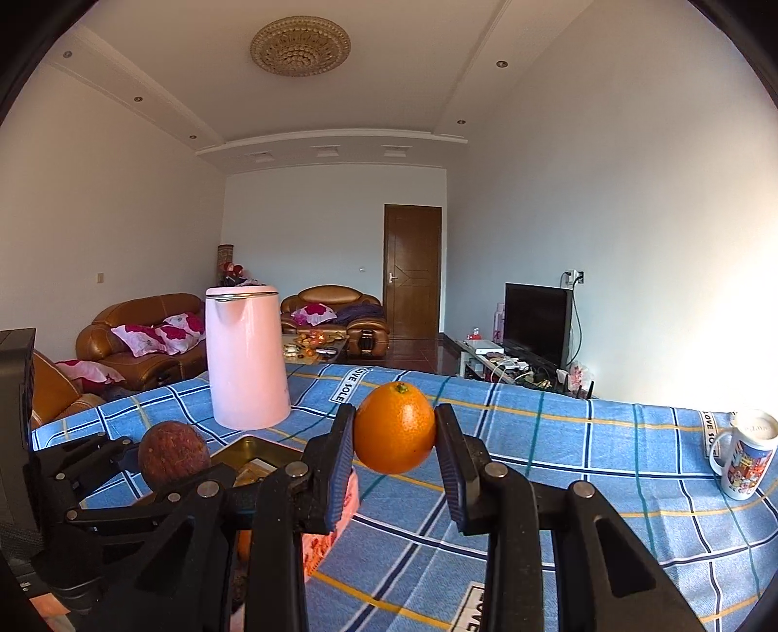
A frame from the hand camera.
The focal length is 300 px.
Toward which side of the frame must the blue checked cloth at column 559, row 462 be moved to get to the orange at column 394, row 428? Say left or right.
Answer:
left
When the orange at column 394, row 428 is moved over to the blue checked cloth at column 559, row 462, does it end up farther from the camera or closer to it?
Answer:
farther
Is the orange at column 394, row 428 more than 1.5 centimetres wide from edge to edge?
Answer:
yes
